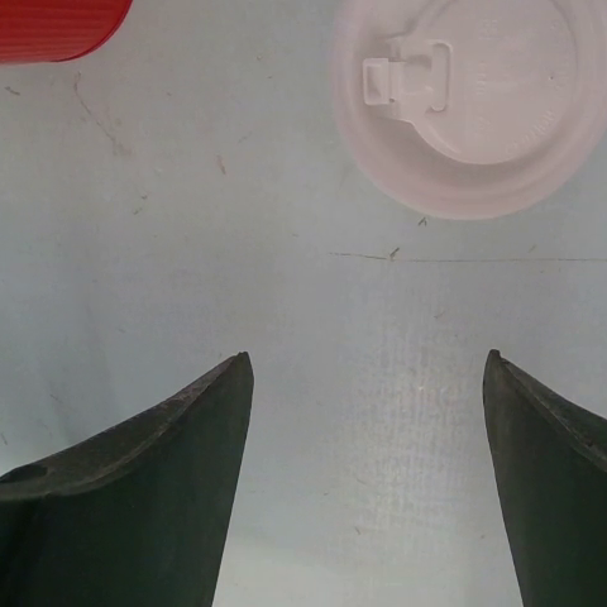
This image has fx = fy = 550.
> What's the z-distance of the white lid at column 479, row 81 from the camera?
Approximately 7.4 in
> Check whether the end effector's approach axis comes within 1 in of the white lid at column 479, row 81. Answer yes or no.
No
